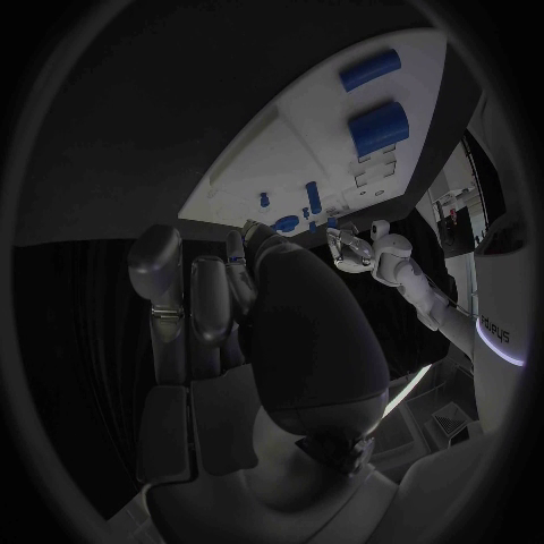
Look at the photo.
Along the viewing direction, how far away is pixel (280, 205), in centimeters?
26.7 cm.
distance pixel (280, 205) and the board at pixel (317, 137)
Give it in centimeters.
13.5 cm.
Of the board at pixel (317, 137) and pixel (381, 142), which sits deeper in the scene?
The board at pixel (317, 137).
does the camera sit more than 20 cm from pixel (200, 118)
No.
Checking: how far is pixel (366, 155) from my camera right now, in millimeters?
151 mm.
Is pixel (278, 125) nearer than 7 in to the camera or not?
Yes.
